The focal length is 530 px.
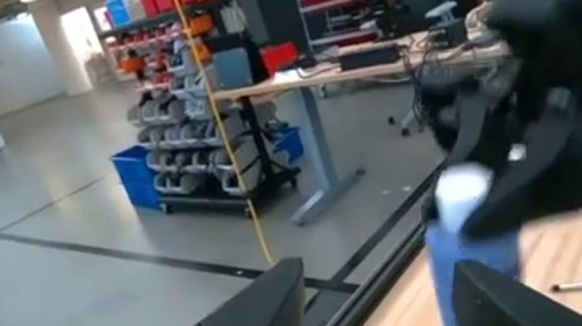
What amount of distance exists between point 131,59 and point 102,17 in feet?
0.98

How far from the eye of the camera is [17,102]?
566.0 cm

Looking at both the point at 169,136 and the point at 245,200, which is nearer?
the point at 245,200

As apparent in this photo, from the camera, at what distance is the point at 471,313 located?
91mm

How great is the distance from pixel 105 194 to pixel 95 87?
174.4 centimetres

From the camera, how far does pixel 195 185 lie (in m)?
3.44

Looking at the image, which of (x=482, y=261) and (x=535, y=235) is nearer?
(x=482, y=261)

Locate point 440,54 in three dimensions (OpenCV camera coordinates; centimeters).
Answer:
(58.8, -42.3, 207.2)

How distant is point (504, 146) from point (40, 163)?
6.13 m

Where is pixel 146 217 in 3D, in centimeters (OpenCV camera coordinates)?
(-98.6, 37.8, 373.1)

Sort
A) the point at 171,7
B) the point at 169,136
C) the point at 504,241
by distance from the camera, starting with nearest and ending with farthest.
1. the point at 504,241
2. the point at 171,7
3. the point at 169,136

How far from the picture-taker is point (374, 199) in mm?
2927

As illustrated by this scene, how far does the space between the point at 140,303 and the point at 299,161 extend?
151.0 cm

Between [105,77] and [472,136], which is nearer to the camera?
[472,136]

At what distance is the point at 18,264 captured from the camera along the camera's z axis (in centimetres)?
359.2

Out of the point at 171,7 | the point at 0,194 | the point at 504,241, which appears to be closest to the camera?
the point at 504,241

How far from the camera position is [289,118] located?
387.1 cm

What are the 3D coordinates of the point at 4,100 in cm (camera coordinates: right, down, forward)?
(-288.7, -61.9, 563.4)

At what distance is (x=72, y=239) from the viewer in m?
3.74

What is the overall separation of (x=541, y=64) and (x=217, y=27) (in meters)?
2.80

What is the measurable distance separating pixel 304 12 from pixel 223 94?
2.63 meters

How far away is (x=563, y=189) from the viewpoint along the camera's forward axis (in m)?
0.26

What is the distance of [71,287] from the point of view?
3024mm
